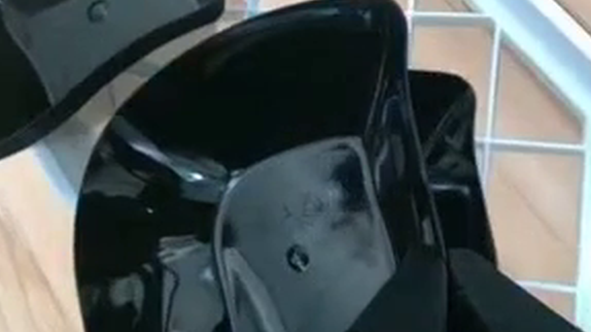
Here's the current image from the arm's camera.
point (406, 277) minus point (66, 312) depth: -276 mm
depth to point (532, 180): 305 mm
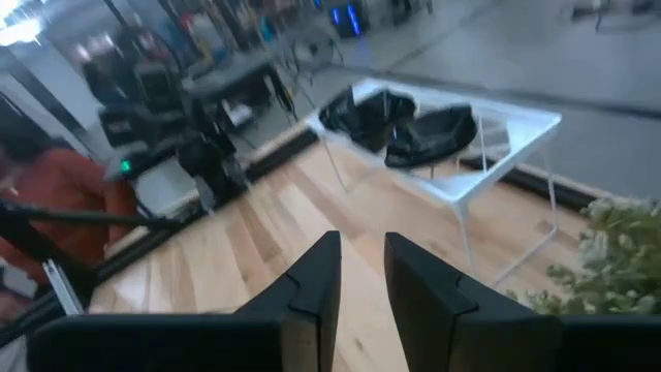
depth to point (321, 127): 463 mm
